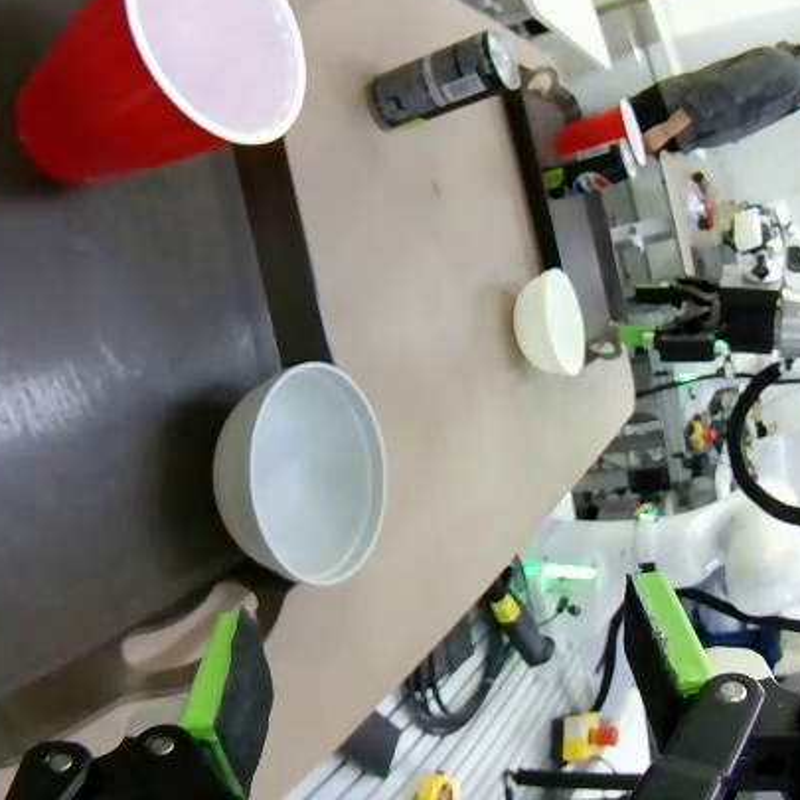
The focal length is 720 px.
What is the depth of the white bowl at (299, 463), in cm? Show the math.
True size: about 11.3 cm
Edges: (300, 366), (300, 581)
Size in pixels = 581 - 366 = 215 px
Depth = focal length * true size / size in pixels = 720 * 11.3 / 215 = 37.8 cm
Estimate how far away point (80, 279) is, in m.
0.31
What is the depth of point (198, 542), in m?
0.36
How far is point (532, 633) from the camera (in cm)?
96.0
